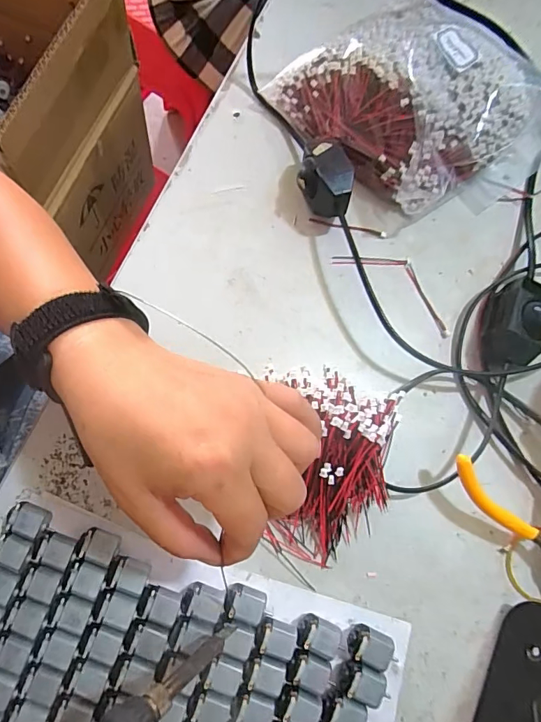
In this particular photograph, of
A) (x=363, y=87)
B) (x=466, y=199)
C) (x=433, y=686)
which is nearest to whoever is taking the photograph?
(x=433, y=686)

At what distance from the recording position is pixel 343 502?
27.0 cm

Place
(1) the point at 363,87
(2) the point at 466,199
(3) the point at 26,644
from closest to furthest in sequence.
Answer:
(3) the point at 26,644 < (1) the point at 363,87 < (2) the point at 466,199

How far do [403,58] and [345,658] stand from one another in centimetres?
38.7

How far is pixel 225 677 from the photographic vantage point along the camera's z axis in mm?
235

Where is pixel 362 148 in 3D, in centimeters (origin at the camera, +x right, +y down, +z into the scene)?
(6.1, -14.9, 34.1)

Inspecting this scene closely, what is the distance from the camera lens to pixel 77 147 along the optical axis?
45.2 cm

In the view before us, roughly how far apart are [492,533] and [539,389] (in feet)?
0.354

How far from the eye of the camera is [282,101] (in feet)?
1.175

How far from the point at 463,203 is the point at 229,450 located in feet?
0.961

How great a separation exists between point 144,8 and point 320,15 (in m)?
0.526

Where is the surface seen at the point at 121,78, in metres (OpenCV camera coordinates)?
(-0.167, -0.300, 0.484)

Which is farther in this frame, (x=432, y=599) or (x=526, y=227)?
(x=526, y=227)

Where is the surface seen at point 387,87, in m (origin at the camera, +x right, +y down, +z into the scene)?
(0.074, -0.182, 0.327)

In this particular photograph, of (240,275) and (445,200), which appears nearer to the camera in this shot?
(240,275)

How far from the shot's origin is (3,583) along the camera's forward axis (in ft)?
0.754

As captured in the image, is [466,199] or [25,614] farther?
[466,199]

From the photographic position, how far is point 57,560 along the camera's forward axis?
0.237 meters

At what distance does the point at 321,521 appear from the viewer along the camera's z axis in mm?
277

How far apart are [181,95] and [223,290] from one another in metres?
0.707

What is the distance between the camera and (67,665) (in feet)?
0.732

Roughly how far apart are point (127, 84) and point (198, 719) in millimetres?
591

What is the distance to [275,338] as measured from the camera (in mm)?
314
